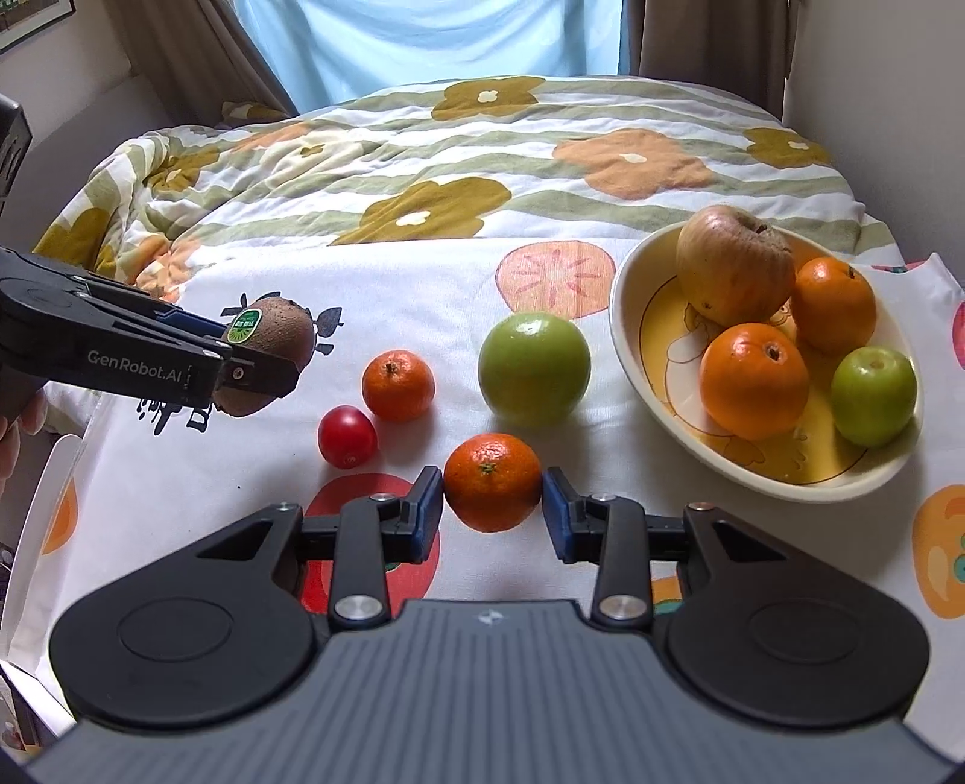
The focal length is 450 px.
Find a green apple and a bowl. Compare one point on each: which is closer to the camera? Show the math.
Green apple: at (534, 357), depth ≈ 19.9 cm
Bowl: at (661, 338), depth ≈ 24.2 cm
Compare the depths: 19.9 < 24.2
Answer: green apple
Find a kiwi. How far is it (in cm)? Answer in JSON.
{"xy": [283, 330], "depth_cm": 19.3}
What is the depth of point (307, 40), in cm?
115.2
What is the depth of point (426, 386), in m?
0.228
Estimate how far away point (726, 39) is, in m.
0.930
